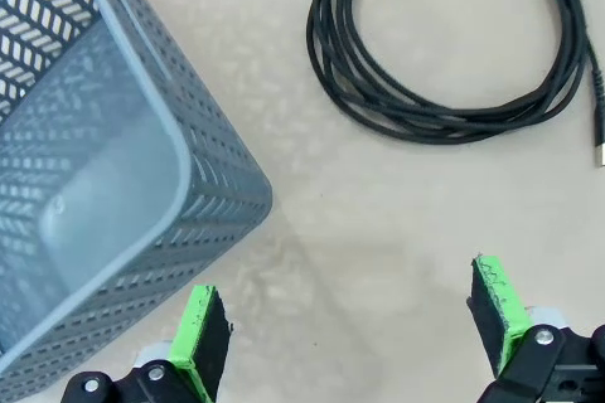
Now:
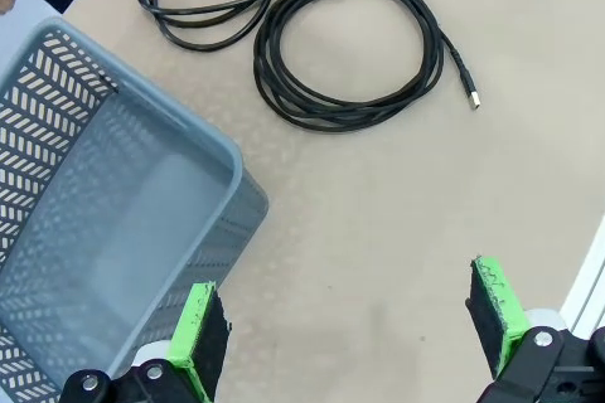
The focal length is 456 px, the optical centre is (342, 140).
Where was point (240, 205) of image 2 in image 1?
[196, 233]
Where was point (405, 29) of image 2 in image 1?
[538, 18]
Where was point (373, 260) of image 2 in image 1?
[386, 330]
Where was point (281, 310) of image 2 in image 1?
[246, 347]
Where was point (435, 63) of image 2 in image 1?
[566, 82]
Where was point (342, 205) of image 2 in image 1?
[369, 244]
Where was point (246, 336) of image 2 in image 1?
hidden
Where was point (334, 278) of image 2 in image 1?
[326, 335]
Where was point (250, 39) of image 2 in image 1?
out of view
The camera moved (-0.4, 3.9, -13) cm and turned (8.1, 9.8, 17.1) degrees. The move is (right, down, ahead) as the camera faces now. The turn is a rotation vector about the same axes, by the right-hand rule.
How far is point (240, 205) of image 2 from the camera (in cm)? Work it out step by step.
Same point in image 1: (196, 233)
Lens distortion: too large to triangulate
Estimated depth ≈ 28.8 cm
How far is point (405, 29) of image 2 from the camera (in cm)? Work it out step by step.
Same point in image 1: (538, 18)
Lens distortion: too large to triangulate
Estimated depth ≈ 41.6 cm
